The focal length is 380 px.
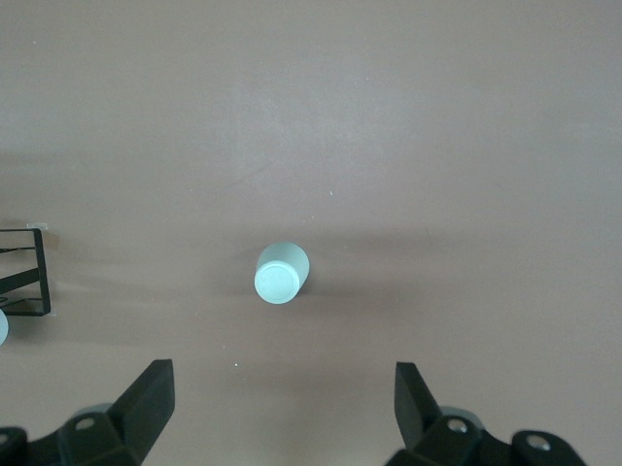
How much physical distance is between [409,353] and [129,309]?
0.429 metres

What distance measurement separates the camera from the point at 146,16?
498 mm

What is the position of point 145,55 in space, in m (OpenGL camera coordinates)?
(-0.228, 0.243, -0.506)

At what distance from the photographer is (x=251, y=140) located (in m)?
0.521

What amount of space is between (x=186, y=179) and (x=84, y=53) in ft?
0.705

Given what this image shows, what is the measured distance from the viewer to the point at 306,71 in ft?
1.655

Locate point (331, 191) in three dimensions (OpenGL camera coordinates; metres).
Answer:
(0.026, 0.060, -0.530)

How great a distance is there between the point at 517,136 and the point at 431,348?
1.073 ft

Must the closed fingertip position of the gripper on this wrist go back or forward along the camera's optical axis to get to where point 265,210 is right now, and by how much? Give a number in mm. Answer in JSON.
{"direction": "forward", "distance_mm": 373}

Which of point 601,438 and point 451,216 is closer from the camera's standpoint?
point 451,216

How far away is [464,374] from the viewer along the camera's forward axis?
57.1cm

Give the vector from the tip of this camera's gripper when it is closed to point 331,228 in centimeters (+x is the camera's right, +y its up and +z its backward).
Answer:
(3.7, 6.8, -37.5)

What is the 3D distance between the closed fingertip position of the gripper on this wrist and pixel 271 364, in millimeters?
438

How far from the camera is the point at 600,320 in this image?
1.814ft

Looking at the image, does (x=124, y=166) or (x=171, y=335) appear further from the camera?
(x=171, y=335)

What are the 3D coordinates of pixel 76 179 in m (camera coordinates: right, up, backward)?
(-0.340, 0.080, -0.535)

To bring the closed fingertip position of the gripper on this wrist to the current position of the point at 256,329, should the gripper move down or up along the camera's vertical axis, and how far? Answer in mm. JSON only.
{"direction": "down", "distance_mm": 84}

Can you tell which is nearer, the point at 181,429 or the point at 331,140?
the point at 331,140

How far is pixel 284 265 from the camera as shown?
46.5cm

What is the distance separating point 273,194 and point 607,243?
0.483 metres

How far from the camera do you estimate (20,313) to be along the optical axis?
1.837ft

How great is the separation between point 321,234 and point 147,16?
1.232ft

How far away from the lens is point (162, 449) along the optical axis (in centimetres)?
60.6

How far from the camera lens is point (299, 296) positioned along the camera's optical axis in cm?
55.7

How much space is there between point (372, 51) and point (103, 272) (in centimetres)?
49.7
